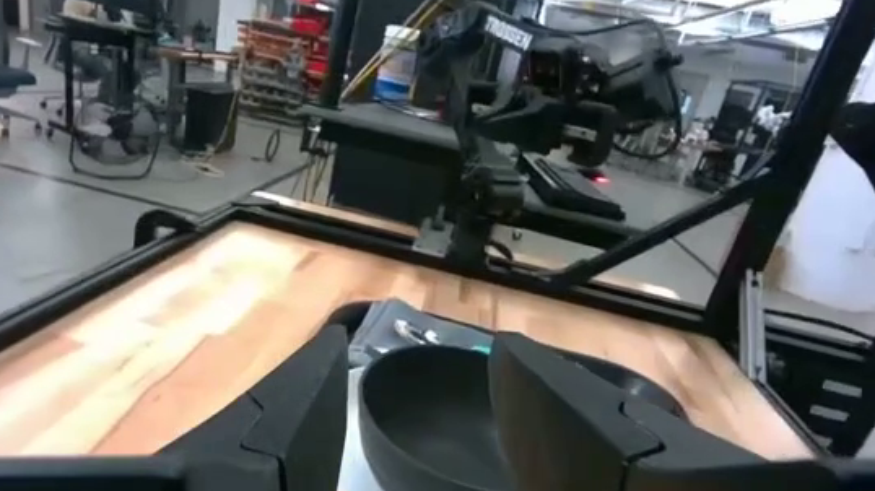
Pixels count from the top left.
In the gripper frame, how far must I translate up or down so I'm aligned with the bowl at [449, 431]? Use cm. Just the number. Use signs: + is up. -20.9
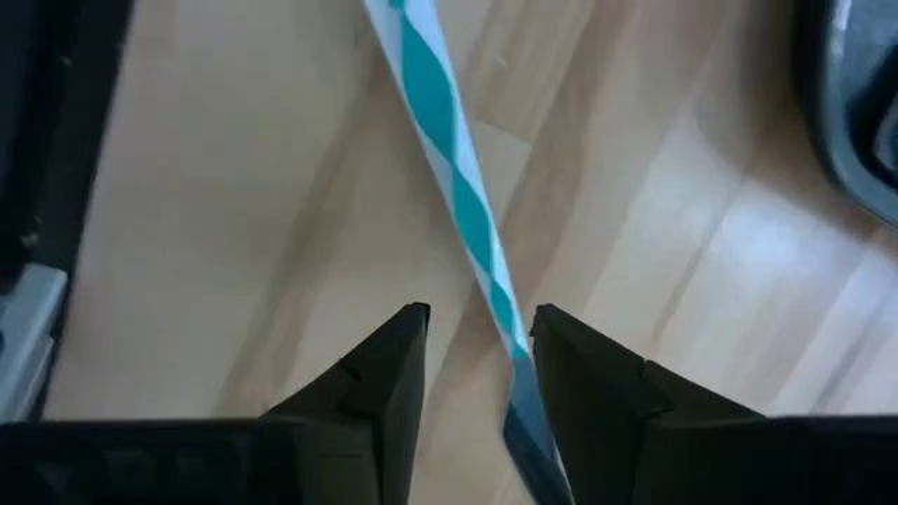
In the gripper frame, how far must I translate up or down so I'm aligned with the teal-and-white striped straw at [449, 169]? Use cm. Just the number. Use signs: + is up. 3.2
